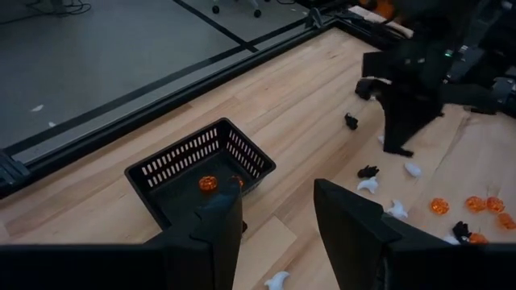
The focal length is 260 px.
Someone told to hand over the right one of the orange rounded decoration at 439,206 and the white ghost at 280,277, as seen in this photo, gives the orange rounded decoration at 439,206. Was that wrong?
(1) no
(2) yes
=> (1)
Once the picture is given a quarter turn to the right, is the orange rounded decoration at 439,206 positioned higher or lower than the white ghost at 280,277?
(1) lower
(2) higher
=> (1)
